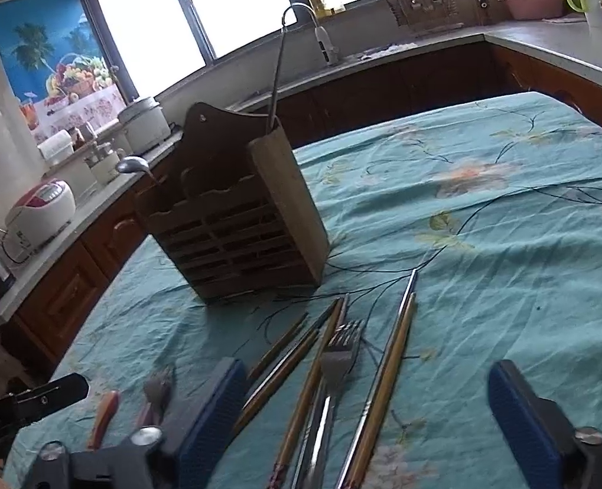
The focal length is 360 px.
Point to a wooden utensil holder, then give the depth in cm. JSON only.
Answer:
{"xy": [240, 225], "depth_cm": 30.6}

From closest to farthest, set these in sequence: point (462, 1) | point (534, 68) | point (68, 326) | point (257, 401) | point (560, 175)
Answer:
point (257, 401) < point (560, 175) < point (534, 68) < point (68, 326) < point (462, 1)

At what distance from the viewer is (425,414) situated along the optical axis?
0.178m

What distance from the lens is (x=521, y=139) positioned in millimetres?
381

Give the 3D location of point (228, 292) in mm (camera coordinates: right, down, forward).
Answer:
(-74, 48, 362)

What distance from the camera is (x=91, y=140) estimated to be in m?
1.746

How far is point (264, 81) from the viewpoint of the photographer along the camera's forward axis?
6.299 ft

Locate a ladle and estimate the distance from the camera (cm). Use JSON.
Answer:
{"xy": [133, 165], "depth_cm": 34.1}

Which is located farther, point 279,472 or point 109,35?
point 109,35

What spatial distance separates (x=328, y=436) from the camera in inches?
7.66

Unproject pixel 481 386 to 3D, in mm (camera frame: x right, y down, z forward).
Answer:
(99, 80, 174)

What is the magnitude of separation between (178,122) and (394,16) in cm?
143.7

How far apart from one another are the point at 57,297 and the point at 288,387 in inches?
41.65

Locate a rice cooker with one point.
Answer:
[42, 211]

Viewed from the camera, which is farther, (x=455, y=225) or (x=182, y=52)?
(x=182, y=52)

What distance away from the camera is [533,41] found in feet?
2.201

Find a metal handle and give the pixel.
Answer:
[279,66]

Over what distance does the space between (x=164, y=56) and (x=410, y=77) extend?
5.573 feet

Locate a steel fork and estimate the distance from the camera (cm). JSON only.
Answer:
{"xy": [337, 361], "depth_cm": 23.7}

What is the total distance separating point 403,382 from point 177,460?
169mm

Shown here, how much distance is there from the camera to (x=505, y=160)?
0.357 m

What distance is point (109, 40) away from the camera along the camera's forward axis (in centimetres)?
200.1
